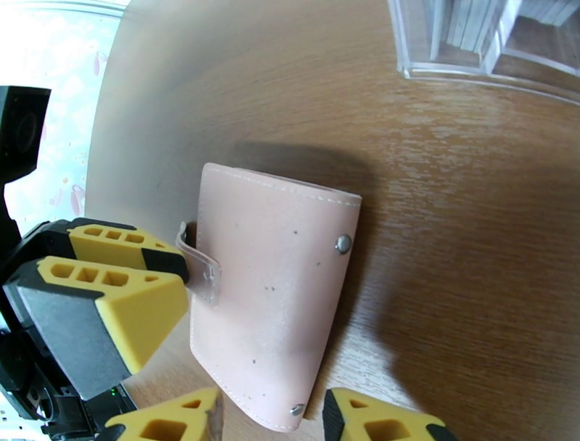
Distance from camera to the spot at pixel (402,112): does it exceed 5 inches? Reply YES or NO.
NO

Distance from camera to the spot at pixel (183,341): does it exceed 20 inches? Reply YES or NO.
NO

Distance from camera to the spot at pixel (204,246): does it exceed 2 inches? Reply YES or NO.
YES

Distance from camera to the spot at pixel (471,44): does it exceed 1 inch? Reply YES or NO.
YES

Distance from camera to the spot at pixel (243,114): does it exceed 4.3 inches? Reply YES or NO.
YES

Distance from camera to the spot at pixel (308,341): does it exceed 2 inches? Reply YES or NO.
YES

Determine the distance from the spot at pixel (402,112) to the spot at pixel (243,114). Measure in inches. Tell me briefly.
Roughly 3.4 inches in a straight line.

